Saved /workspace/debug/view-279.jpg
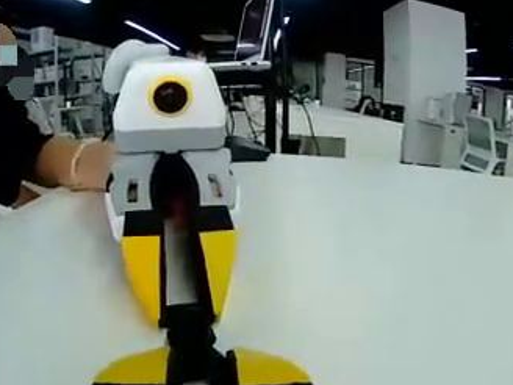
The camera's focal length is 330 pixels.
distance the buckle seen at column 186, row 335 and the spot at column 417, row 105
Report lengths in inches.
Roughly 201.9 inches.
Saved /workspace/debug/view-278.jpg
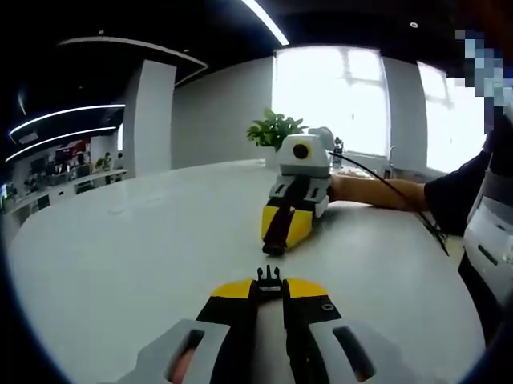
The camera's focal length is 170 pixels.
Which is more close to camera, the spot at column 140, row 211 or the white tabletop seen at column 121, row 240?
The white tabletop seen at column 121, row 240.
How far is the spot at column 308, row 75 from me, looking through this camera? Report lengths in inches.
Roughly 81.3 inches.
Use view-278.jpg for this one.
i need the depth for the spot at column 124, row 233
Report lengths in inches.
Roughly 7.8 inches.
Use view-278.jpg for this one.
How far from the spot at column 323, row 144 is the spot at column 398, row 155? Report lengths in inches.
Roughly 92.6 inches.
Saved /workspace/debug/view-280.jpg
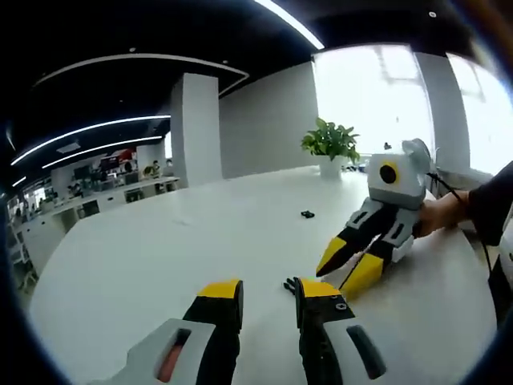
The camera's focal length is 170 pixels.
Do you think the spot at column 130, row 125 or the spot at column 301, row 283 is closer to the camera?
The spot at column 301, row 283.
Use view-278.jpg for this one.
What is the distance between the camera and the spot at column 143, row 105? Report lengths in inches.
Roughly 81.7 inches.
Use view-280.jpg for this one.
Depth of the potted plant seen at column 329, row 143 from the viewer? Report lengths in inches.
Roughly 35.9 inches.
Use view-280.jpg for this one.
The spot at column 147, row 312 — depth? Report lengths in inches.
Roughly 4.8 inches.
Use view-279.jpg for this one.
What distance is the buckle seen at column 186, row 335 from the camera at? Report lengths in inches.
Roughly 5.3 inches.
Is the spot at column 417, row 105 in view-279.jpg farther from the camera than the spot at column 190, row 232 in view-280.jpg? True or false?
True.
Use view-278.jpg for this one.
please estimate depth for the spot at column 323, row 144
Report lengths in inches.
Roughly 9.5 inches.
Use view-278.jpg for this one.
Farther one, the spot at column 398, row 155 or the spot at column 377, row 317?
The spot at column 398, row 155.
